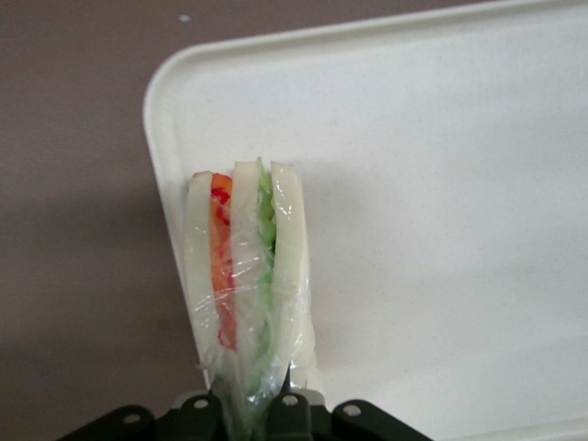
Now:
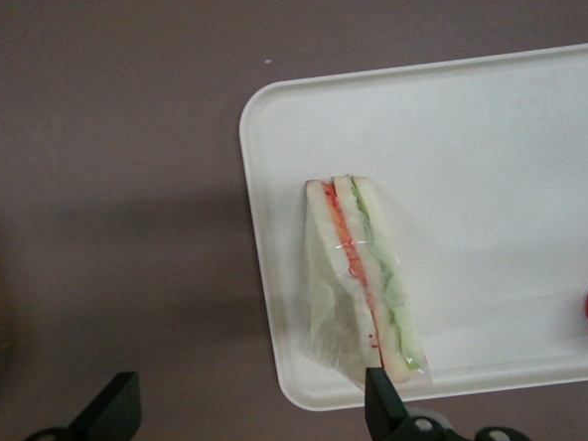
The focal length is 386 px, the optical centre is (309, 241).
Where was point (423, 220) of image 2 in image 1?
[418, 241]
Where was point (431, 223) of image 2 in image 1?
[429, 244]
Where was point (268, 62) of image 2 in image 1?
[184, 19]
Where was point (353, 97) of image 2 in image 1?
[311, 68]
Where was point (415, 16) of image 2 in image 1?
out of view
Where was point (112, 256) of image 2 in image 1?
out of view
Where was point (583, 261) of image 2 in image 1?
out of view
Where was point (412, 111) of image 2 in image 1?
[397, 86]
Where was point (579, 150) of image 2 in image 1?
out of view
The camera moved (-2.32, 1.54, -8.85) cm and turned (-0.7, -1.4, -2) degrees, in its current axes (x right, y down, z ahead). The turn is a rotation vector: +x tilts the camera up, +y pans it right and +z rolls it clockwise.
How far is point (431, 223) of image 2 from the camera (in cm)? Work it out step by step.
Same point in image 1: (429, 244)
Lens distortion: small
Corrected for the turn = (429, 244) rotated by (0.7, 1.4, 2) degrees = (439, 244)
Parallax in y = 244 - 223 = 21 px
Pixels from centre = 244 - 241 = 3 px
Depth = (focal length * move down - pixels from centre * move ahead) / parallax = (386 * 1.54 - 3 * (-8.85)) / 21 = (594.44 - (-26.55)) / 21 = 620.99 / 21 = 29.6 cm
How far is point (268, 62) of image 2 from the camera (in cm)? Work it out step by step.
Same point in image 1: (184, 19)
Lens distortion: small
Corrected for the turn = (184, 19) rotated by (0.7, 1.4, 2) degrees = (201, 10)
Parallax in x = 201 - 268 = -67 px
Pixels from centre = 201 - 309 = -108 px
Depth = (focal length * move right - pixels from centre * move ahead) / parallax = (386 * (-2.32) - (-108) * (-8.85)) / (-67) = (-895.52 - 955.8) / (-67) = -1851.32 / (-67) = 27.6 cm
